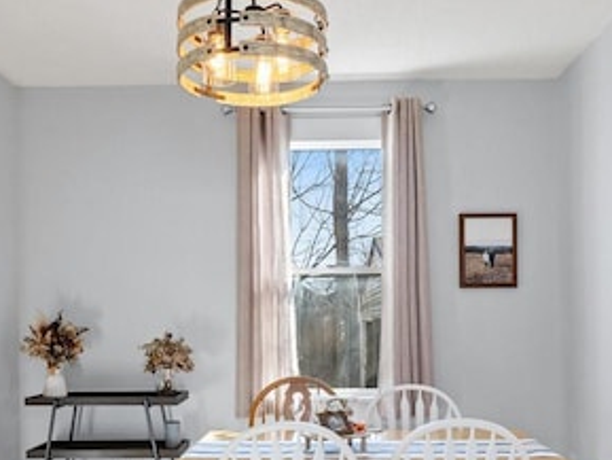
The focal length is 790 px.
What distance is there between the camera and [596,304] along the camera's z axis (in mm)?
4070

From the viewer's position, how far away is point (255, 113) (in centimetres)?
473

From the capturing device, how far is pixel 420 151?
476 centimetres

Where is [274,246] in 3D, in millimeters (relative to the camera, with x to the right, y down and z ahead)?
(-186, 106, 4687)

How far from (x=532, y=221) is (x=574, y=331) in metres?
0.73

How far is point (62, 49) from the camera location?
4302mm

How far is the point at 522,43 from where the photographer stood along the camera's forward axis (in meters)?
4.28

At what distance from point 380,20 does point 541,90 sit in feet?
4.68

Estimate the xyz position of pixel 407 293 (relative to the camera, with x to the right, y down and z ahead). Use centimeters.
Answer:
(60, 38, 465)

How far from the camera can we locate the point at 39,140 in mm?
4944

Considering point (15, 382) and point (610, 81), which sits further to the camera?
point (15, 382)

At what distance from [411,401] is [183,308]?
1479mm

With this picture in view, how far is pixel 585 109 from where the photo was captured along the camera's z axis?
14.2ft

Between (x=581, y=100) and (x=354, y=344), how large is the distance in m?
1.89

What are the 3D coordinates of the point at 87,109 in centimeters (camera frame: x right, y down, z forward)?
(-133, -72, 495)

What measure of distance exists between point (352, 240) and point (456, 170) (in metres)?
0.75

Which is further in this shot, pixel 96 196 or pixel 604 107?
pixel 96 196

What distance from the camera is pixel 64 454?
14.2 ft

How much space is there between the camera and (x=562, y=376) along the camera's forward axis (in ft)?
15.3

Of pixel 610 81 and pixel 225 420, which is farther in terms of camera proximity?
pixel 225 420

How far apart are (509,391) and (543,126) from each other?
161 centimetres
